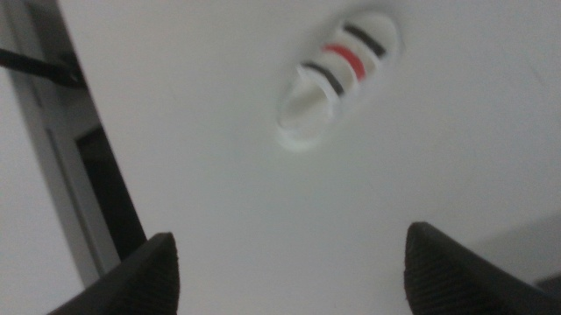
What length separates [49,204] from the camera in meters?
0.41

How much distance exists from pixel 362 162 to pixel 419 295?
0.21 metres

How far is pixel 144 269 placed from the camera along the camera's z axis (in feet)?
0.30

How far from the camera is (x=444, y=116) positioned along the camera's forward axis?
0.963 ft

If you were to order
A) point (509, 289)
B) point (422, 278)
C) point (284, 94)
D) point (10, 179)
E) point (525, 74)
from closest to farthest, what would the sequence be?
point (509, 289) < point (422, 278) < point (525, 74) < point (284, 94) < point (10, 179)

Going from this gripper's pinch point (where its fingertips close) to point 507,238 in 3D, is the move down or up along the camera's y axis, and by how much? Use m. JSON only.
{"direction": "down", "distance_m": 0.027}

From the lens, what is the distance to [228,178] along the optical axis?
1.154 feet

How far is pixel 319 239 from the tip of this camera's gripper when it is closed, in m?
0.21

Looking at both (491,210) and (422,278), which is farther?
(491,210)

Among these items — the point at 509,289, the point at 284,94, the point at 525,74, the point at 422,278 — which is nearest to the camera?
the point at 509,289

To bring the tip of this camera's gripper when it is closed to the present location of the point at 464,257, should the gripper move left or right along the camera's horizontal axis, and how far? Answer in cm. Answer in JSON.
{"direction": "right", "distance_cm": 3.8}

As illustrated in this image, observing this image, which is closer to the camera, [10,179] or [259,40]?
[259,40]

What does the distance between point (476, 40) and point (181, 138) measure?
256mm

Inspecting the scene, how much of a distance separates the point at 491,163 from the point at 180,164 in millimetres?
258

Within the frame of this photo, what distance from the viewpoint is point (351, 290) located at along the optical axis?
0.32 metres

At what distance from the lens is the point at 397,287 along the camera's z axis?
303mm

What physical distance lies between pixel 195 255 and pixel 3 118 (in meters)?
0.28

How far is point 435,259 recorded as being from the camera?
0.319ft

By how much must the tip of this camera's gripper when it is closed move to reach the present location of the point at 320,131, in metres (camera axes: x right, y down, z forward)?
(0.023, -0.050, 0.184)

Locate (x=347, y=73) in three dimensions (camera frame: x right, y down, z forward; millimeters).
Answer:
(44, -61, 278)

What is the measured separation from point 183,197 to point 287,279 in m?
0.12

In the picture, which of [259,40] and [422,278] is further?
[259,40]

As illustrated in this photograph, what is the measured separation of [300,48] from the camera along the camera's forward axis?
333 mm

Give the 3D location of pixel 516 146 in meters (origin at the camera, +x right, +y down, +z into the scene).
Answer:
(0.162, -0.009, 0.279)

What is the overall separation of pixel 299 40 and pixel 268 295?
217 mm

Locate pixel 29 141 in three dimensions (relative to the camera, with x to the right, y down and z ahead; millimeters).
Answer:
(-273, -19, 425)

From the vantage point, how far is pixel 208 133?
360mm
